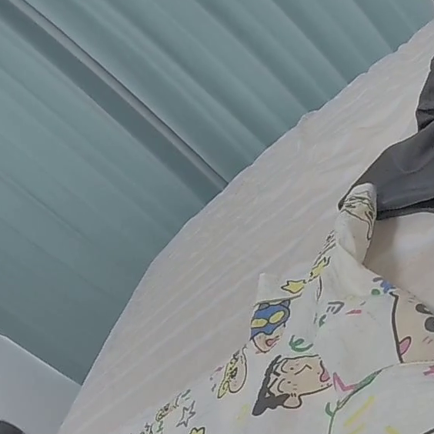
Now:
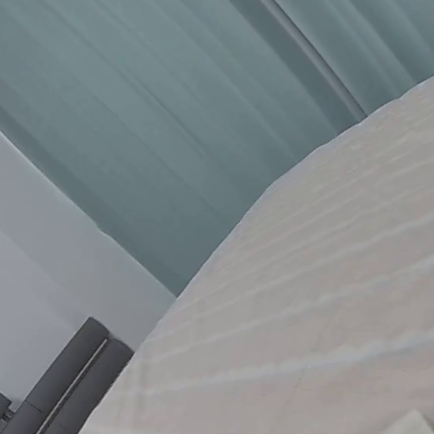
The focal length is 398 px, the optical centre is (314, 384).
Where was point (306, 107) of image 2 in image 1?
[171, 185]
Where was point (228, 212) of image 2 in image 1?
[117, 293]
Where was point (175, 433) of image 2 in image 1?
out of view
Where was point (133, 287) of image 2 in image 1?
[36, 383]
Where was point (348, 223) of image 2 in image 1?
[218, 277]
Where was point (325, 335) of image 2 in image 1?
[210, 358]
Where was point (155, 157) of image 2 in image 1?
[39, 251]
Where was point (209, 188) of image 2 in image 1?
[95, 273]
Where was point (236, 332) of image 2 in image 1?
[144, 382]
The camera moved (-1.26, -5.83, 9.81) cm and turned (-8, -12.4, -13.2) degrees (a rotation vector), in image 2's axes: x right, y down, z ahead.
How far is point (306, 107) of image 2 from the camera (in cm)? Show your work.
Match in image 1: (171, 185)
Lens distortion: too large to triangulate
Depth by eye ≈ 124.7 cm
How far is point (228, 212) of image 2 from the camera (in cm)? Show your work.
Match in image 1: (117, 293)
Lens distortion: too large to triangulate
Depth by eye ≈ 179.3 cm
